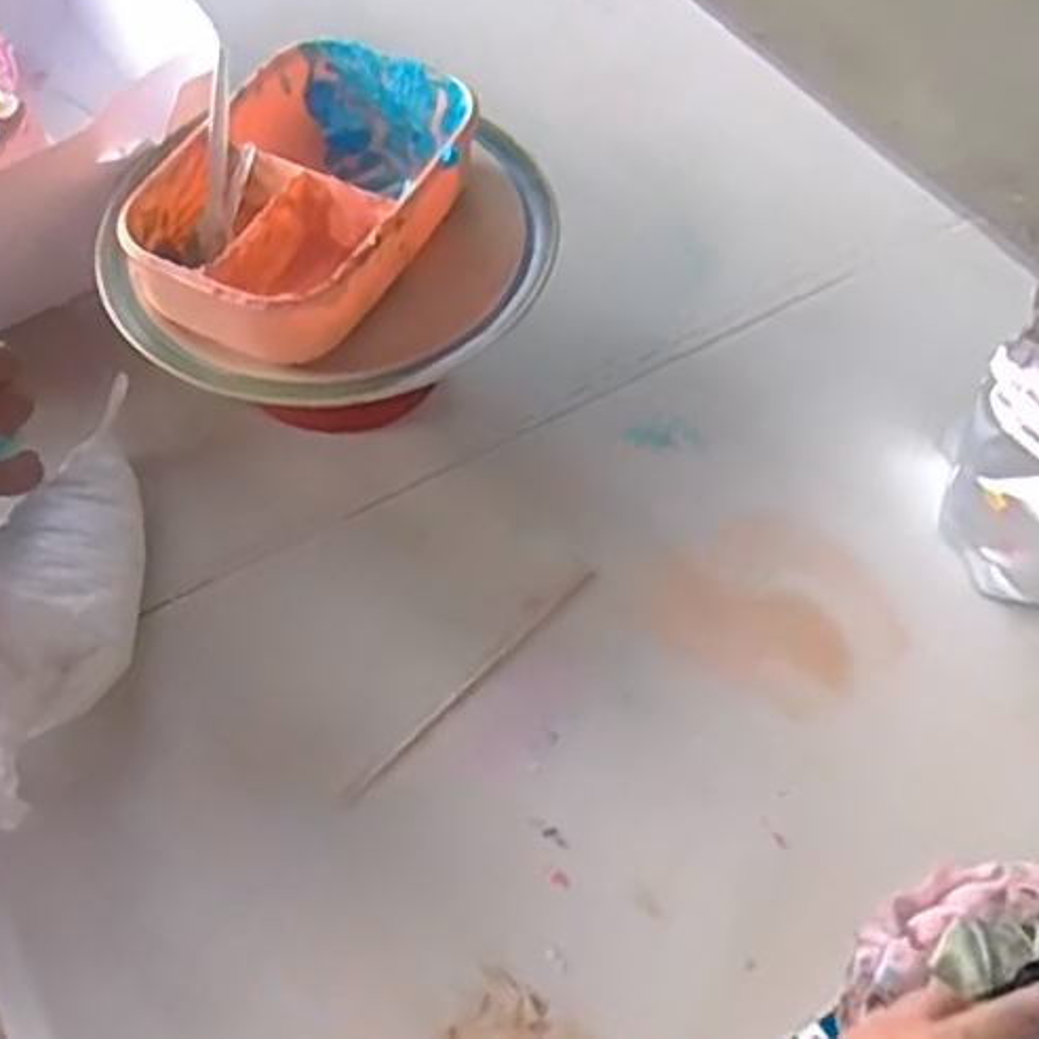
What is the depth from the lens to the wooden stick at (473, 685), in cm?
62.4
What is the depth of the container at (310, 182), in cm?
68.8
